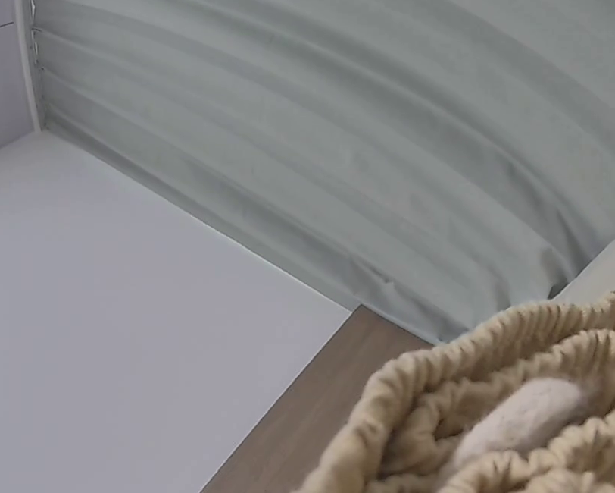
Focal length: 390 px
Tell me the distance from the viewpoint to the point at (340, 125). (Unit: millimetres) Format: JSON
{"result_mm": 1117}

I'm trying to figure out how much farther back the point at (167, 230) is than the point at (485, 225). Any idea? (Unit: millimetres) Format: JSON
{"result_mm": 608}

Which is farther from the spot the photo was taken from, the point at (249, 7) or the point at (550, 202)? Format: JSON
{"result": "point at (249, 7)"}

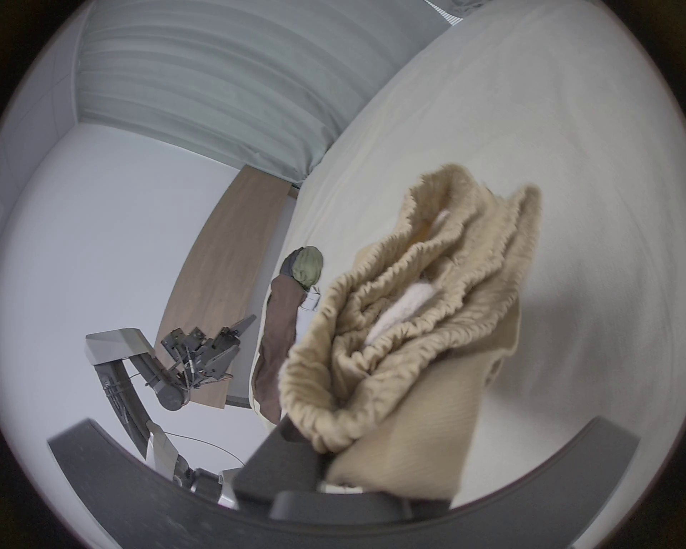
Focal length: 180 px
Tell me the distance from the viewpoint to the point at (340, 191). (Unit: millimetres) Format: JSON
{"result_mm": 550}

I'm trying to figure out how much farther back the point at (259, 188) is than the point at (325, 193). Any idea? (Unit: millimetres) Format: JSON
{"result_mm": 480}

Which is farther from the spot the photo was taken from, the point at (289, 319) or the point at (241, 402)? Format: JSON
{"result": "point at (241, 402)"}

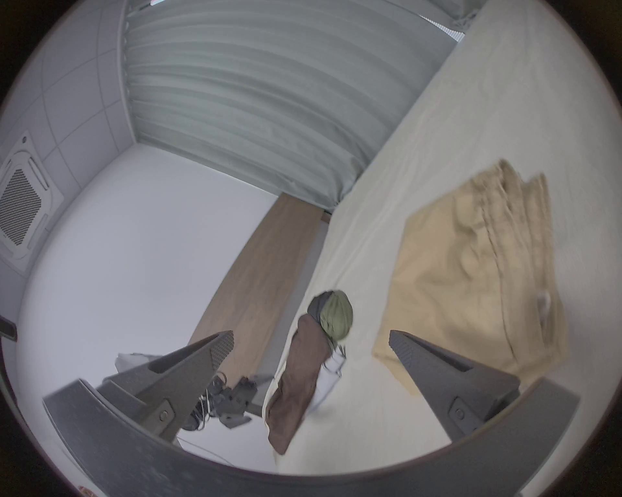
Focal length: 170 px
Tell me the distance from the viewpoint to the point at (283, 396). (Unit: millimetres) Format: JSON
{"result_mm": 422}

I'm trying to figure out how much farther back the point at (272, 182) is than the point at (263, 353). Any idea? (Unit: millimetres) Format: JSON
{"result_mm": 525}

Which is farther from the spot the photo was taken from, the point at (406, 171) or the point at (278, 175)? Format: JSON
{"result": "point at (278, 175)"}

